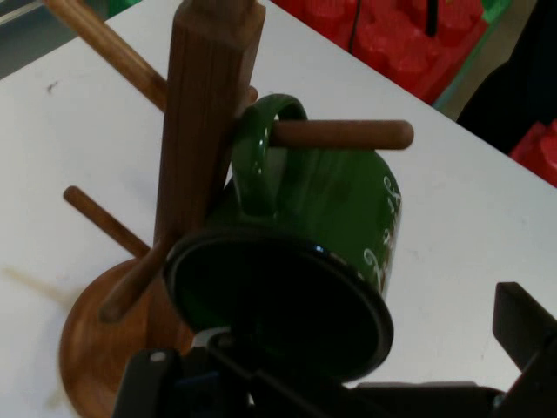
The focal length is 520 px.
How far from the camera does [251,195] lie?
186 mm

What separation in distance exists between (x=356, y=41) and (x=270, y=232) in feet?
2.139

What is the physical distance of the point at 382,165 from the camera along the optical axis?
0.730ft

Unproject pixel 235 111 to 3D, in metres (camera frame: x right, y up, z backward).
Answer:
(-0.015, 0.034, -0.181)

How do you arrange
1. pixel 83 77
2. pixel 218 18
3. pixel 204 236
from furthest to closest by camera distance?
pixel 83 77, pixel 204 236, pixel 218 18

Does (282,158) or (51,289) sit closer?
(282,158)

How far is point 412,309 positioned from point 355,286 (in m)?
0.320

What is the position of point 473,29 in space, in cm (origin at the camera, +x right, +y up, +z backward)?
(32.2, 29.7, -87.9)

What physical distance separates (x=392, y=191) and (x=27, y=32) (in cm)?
69.6

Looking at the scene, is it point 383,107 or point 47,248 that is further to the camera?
point 383,107

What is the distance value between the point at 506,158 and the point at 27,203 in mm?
513

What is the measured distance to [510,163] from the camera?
61.8 centimetres

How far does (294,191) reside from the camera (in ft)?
0.639

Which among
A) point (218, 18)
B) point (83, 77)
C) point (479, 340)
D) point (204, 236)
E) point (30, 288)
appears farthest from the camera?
point (83, 77)

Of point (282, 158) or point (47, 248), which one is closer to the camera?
point (282, 158)

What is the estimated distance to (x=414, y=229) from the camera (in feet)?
1.745

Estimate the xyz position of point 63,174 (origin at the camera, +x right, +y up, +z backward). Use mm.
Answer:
(-198, 31, -486)

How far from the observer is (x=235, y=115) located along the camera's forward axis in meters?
0.184

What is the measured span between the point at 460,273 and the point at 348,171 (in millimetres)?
351

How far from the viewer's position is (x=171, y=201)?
0.226m

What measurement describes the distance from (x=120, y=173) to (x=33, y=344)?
174mm

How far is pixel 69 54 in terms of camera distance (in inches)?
22.55

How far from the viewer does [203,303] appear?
0.742 feet
